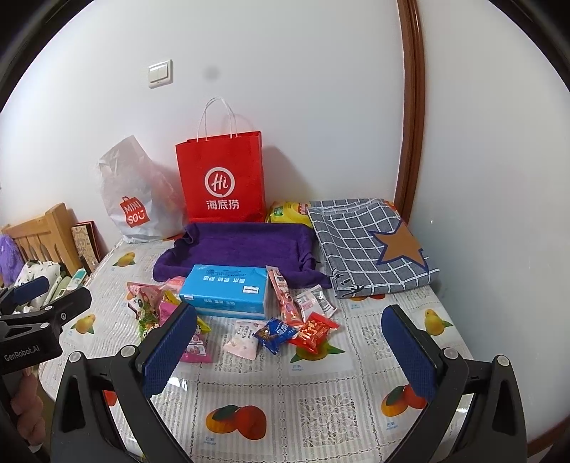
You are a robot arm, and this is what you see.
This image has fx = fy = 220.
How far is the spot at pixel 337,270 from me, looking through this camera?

0.418 m.

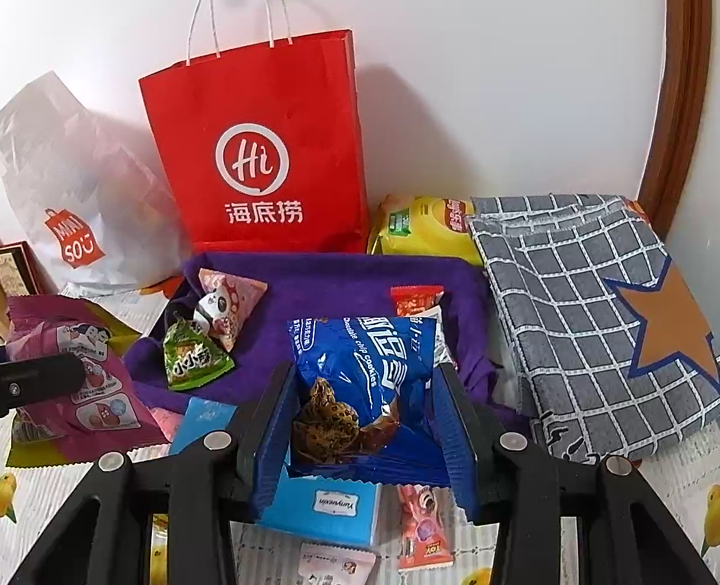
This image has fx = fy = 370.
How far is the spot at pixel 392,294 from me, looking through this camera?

0.382 m.

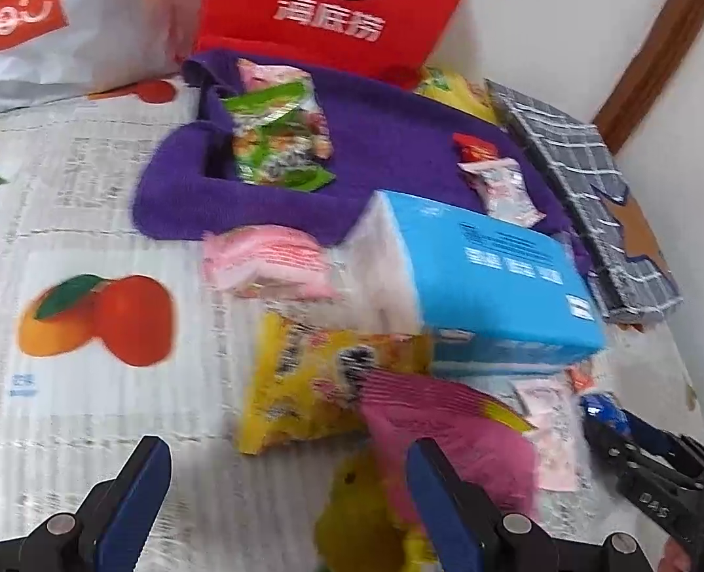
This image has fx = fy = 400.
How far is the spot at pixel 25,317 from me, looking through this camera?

0.148 m.

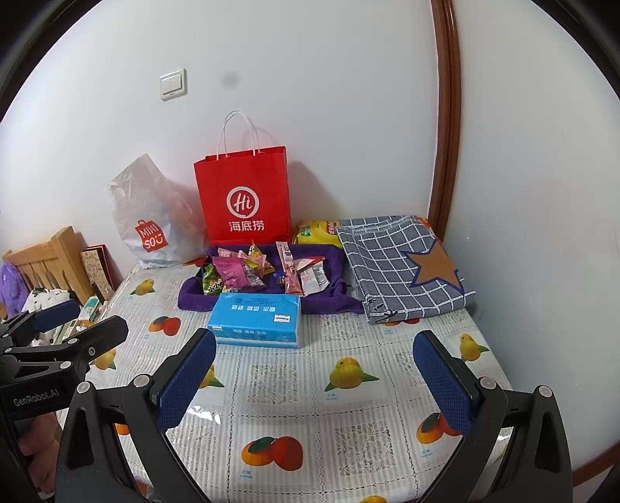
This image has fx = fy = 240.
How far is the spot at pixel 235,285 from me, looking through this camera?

0.471 m.

